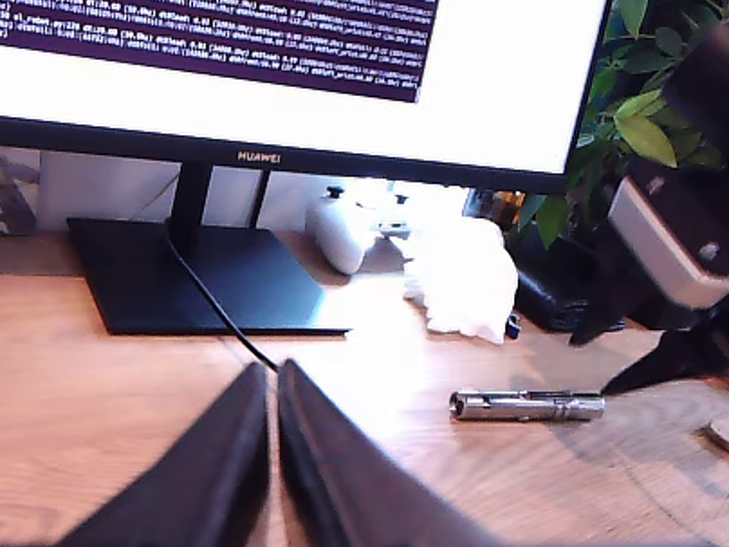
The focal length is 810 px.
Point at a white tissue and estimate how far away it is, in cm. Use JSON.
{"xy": [461, 269], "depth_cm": 67.0}
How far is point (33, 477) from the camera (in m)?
0.388
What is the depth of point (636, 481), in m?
0.493
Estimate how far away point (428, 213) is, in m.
0.791
